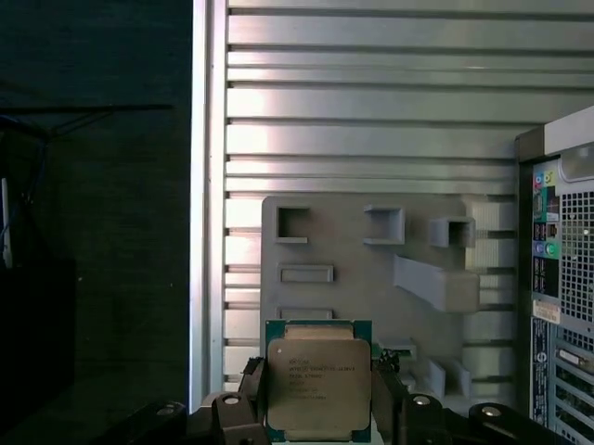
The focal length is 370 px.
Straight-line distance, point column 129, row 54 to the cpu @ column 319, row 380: 54 inches.
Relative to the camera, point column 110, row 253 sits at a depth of 48 inches.
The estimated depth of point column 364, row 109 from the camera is 16 inches.
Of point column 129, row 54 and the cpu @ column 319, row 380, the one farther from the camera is point column 129, row 54.
